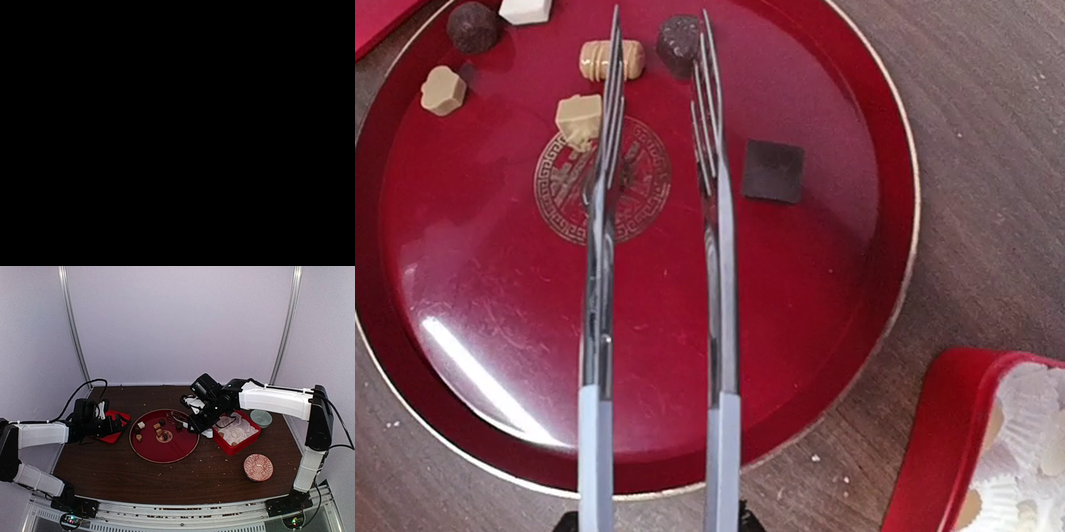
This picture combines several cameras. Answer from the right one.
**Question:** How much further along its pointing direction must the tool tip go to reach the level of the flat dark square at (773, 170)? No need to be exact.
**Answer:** For the fingertips to be even with the flat dark square at (773, 170), the arm must advance 0.13 meters.

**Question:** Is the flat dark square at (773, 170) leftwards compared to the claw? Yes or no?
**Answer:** no

